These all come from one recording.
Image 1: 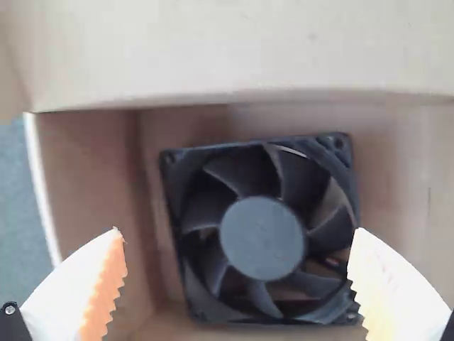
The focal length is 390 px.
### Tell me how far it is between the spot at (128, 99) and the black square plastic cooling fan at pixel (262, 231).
3.8 in

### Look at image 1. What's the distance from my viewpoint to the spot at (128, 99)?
5.0 in

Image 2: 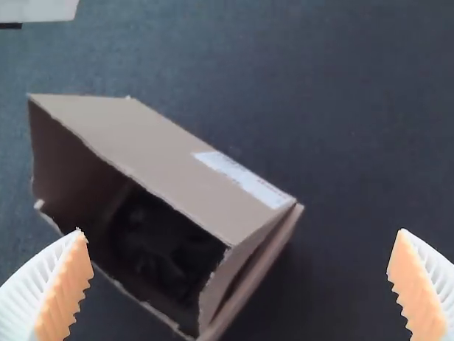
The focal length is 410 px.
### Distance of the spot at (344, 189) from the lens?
15.6 in

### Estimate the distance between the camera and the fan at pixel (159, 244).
13.7 in

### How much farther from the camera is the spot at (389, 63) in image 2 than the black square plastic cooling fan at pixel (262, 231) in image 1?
11.2 in

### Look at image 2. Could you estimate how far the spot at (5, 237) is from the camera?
14.7 in

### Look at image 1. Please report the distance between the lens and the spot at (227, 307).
8.4 in

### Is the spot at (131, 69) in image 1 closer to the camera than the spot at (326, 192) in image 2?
yes

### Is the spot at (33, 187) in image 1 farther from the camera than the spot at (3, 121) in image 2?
no

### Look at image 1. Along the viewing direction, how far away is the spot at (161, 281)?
9.4 in

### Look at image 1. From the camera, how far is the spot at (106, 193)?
7.6 in

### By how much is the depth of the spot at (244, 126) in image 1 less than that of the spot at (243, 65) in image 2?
10.1 in

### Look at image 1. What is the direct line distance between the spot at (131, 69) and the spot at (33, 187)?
8.1 in

